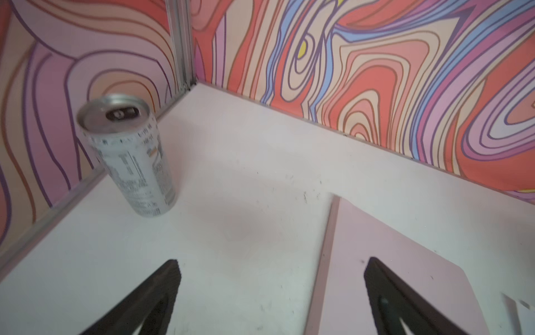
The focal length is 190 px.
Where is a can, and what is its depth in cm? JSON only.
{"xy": [116, 120], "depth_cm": 16.1}
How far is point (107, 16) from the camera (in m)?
0.277
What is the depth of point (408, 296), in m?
0.069
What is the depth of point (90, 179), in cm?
31.4
